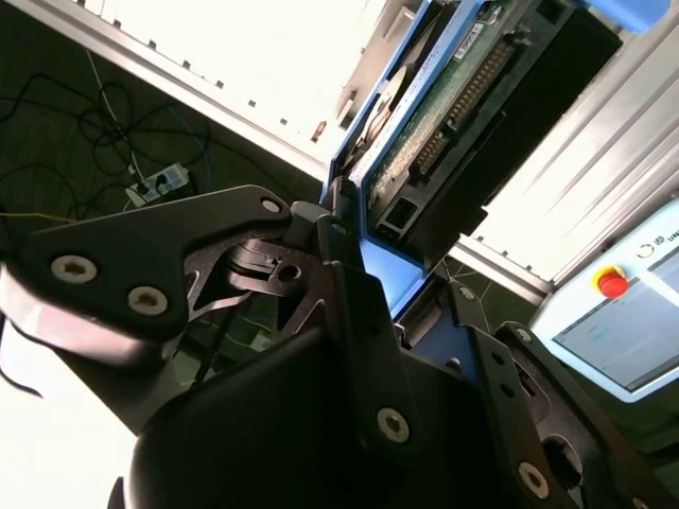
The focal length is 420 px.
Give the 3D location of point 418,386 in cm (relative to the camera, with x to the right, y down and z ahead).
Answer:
(1.7, 2.8, 8.7)

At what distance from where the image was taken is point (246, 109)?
0.47 m

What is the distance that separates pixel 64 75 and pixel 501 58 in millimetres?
1534

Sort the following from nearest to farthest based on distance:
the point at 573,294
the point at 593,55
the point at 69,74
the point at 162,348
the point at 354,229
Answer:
the point at 162,348
the point at 593,55
the point at 354,229
the point at 573,294
the point at 69,74

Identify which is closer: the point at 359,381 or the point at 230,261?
the point at 359,381

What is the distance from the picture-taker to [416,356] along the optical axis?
95 mm

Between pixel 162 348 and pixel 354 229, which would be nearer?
pixel 162 348

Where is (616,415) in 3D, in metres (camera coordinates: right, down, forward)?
(1.225, 0.716, 1.824)

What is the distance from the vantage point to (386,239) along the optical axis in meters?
0.14

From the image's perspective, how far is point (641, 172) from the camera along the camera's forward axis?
46.7 cm

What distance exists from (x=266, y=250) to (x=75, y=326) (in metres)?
0.05

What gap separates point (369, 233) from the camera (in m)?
0.14

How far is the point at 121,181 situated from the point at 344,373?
5.135ft

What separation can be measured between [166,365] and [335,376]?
30 millimetres

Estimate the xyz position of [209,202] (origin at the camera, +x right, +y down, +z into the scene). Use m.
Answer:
(-0.031, -0.012, 0.101)

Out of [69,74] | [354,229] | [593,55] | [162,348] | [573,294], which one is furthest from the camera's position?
[69,74]

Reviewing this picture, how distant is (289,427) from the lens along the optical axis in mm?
66

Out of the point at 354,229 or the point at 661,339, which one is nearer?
the point at 354,229

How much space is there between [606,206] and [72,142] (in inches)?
59.43

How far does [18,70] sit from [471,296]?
1.63 meters

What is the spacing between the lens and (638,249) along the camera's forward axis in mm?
477

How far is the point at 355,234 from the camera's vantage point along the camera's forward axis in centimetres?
12.0

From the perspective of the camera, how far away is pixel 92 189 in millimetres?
1443
